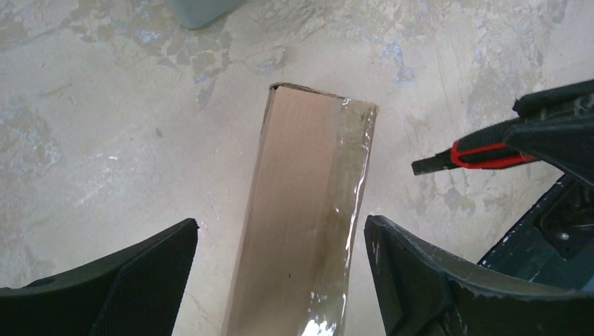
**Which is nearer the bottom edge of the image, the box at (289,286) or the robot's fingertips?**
The box at (289,286)

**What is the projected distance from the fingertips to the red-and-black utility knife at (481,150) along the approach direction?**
About 6.4 cm

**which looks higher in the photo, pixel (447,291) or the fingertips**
The fingertips

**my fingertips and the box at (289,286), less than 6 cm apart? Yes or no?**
Yes

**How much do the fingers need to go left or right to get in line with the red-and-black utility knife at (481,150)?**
Right 13.0 cm

